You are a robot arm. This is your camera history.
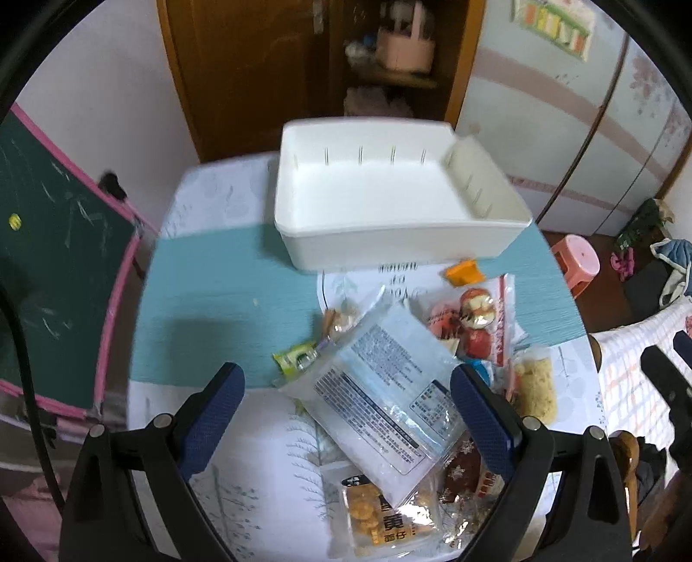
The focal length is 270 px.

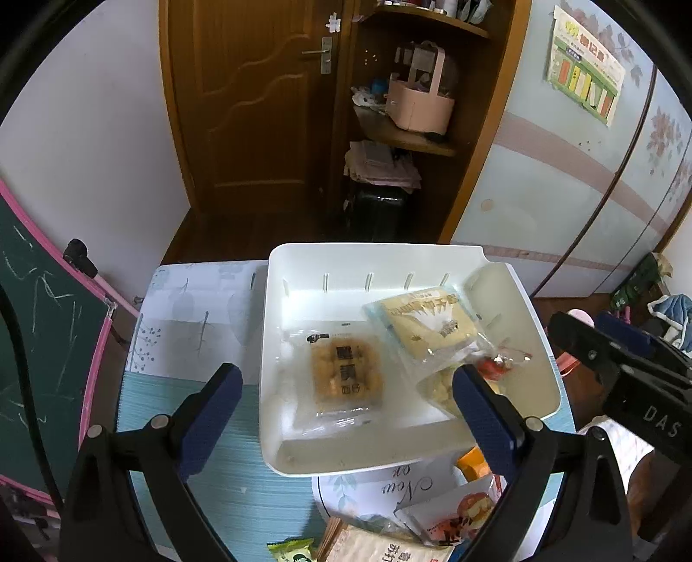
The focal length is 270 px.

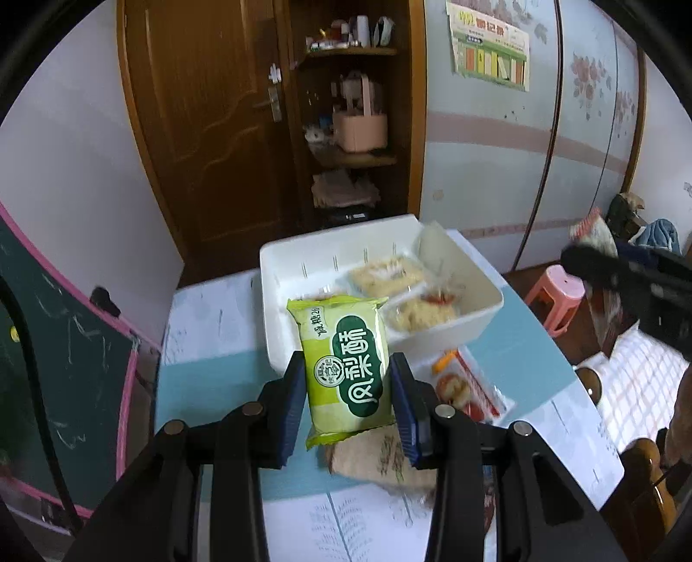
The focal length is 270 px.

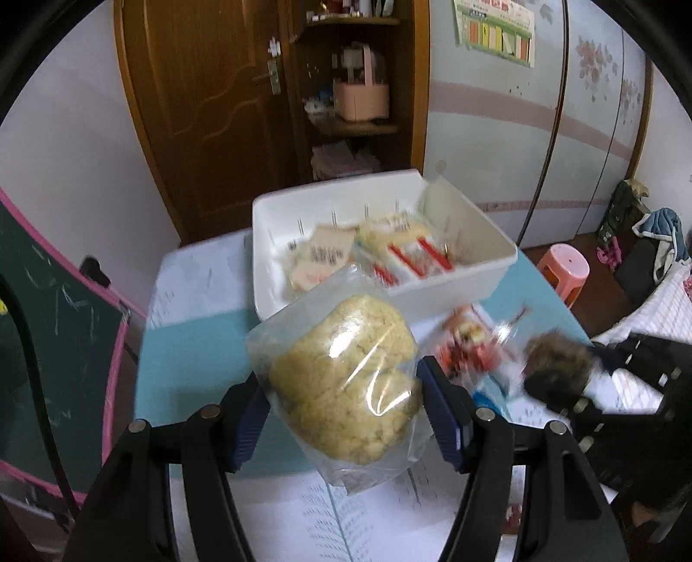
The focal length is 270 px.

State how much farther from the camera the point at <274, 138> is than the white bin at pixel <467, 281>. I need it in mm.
Approximately 936 millimetres
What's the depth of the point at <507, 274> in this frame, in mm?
Approximately 369 millimetres
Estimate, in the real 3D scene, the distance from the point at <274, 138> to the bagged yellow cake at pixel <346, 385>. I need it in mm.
Approximately 1461 millimetres
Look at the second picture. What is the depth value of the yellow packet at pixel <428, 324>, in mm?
Approximately 308 millimetres
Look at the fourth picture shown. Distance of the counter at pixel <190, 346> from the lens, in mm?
Approximately 315 millimetres
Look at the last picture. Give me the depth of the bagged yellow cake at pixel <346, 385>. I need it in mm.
Approximately 80 millimetres
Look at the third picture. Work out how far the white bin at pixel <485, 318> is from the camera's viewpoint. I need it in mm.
Approximately 317 millimetres
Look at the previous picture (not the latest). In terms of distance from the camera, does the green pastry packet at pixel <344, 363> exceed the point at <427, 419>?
Yes
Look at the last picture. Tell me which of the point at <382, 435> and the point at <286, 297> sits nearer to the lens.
The point at <382, 435>
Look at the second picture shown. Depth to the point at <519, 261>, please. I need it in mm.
Approximately 1022 millimetres
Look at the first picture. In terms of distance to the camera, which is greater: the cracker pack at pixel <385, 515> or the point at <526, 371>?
The point at <526, 371>
